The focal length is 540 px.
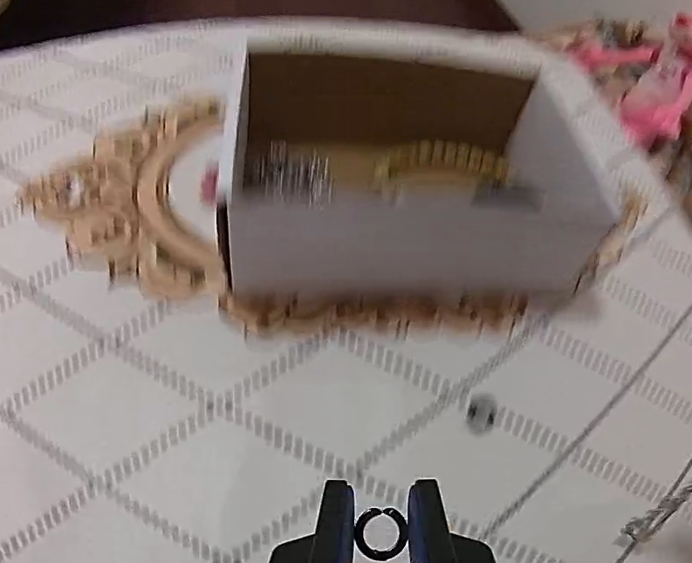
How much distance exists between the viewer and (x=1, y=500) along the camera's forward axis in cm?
18.3

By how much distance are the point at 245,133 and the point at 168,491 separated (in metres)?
0.183

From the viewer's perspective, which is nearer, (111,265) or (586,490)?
(586,490)

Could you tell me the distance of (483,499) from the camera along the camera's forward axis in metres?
0.213

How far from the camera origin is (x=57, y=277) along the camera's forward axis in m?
0.251

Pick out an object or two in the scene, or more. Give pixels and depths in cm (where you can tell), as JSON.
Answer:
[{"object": "white open cardboard box", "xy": [407, 181]}, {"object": "gold ornate mat", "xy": [129, 199], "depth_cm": 28.7}, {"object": "small black ring", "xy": [379, 533]}]

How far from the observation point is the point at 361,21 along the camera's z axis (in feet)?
4.394

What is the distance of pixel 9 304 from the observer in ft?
0.782

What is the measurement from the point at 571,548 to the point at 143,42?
0.454m

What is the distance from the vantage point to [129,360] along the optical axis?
0.231 meters

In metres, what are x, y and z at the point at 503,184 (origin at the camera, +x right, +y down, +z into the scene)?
(0.099, -0.064, 0.329)

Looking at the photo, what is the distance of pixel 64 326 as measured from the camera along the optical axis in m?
0.236

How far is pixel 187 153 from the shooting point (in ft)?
1.029

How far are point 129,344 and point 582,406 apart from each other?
0.733ft

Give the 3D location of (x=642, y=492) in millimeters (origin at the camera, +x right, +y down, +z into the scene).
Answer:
(147, 101, 221)

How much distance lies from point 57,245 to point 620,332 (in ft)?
1.043

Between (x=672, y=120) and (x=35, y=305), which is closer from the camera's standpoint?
(x=35, y=305)

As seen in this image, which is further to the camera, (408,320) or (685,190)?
(685,190)
